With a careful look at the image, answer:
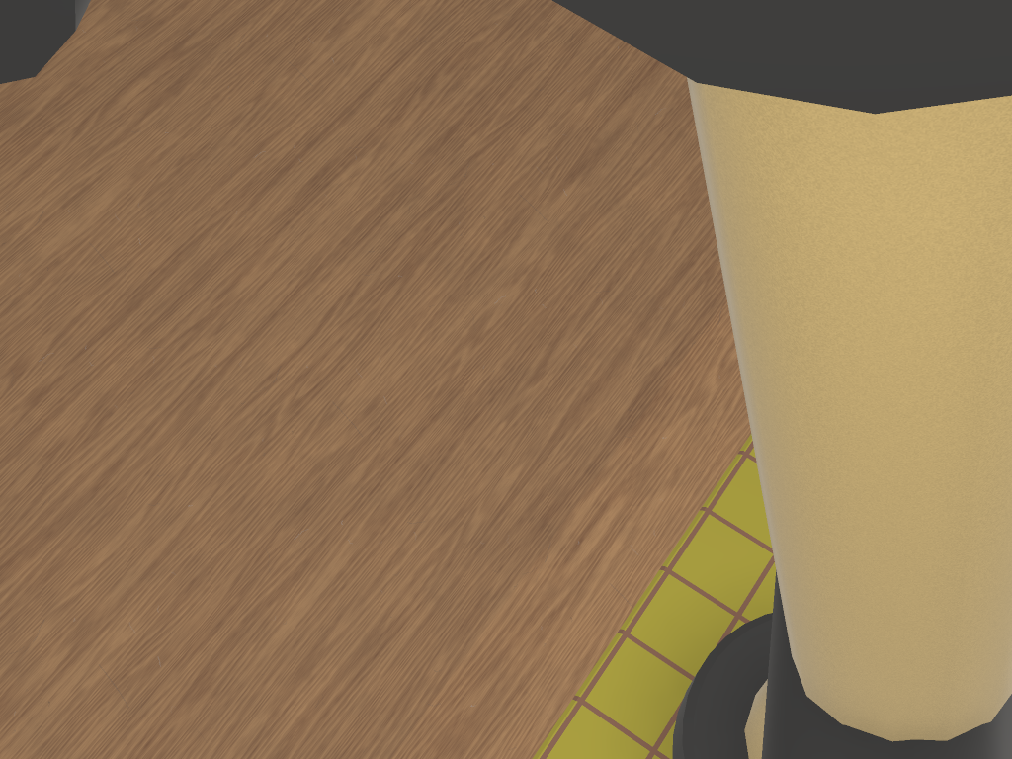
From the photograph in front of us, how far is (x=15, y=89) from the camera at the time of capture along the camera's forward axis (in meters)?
1.66

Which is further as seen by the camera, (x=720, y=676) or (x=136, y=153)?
(x=136, y=153)

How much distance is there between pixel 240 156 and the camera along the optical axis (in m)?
1.62

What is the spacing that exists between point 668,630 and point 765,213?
0.42 m

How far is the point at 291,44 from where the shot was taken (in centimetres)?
172.6

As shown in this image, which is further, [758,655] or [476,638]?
[476,638]

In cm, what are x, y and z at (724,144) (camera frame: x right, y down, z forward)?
(3.5, -3.8, 20.3)

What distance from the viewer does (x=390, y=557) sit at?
135.6 centimetres

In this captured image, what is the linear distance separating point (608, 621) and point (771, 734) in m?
0.90

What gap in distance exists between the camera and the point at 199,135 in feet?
5.37

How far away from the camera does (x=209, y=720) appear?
1259 mm

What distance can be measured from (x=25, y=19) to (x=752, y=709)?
413mm

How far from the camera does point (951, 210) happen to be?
18.8 centimetres

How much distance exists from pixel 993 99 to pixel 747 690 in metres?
0.42

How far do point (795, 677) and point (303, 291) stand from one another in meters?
1.16

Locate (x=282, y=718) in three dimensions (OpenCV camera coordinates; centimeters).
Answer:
(-22.5, 34.1, 126.4)

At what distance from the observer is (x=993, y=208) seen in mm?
187

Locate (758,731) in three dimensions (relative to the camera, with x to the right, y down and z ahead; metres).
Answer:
(0.105, 0.146, 0.522)

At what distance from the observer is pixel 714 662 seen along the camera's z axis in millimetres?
560

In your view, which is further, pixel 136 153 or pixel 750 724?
pixel 136 153

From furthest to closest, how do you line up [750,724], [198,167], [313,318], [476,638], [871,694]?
1. [198,167]
2. [313,318]
3. [476,638]
4. [750,724]
5. [871,694]

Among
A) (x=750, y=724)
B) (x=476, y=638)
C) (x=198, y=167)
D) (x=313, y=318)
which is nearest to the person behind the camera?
(x=750, y=724)

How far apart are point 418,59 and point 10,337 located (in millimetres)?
653
